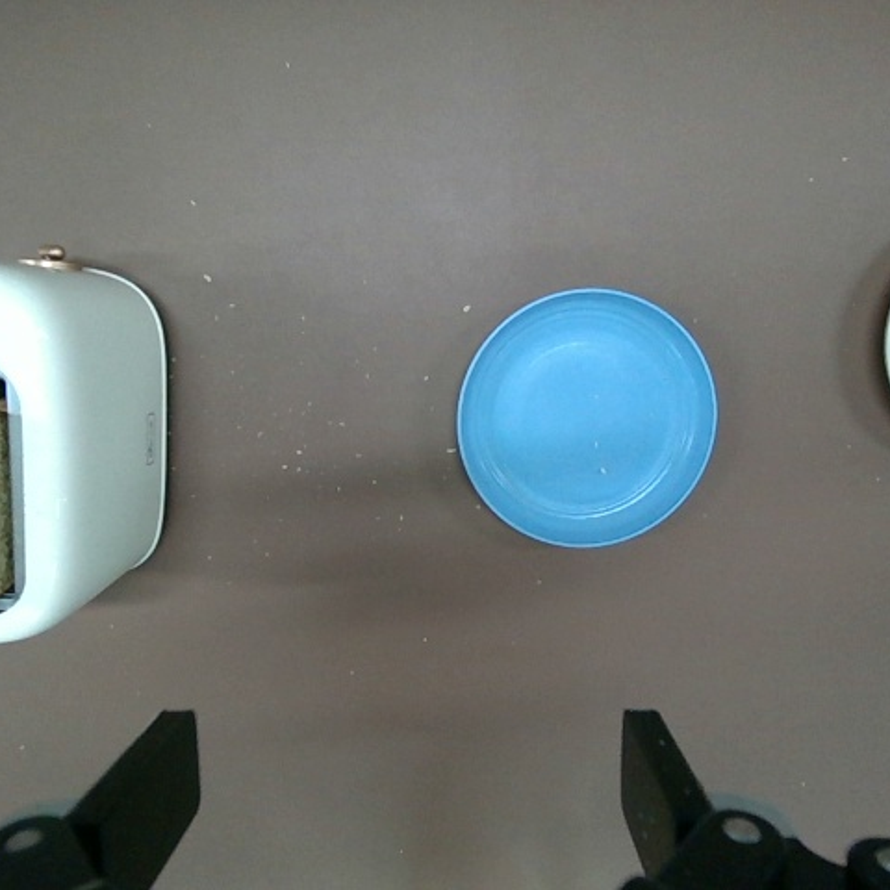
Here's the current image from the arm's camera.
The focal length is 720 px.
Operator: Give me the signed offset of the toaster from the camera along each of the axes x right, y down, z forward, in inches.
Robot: (-8.9, -2.6, 15.6)
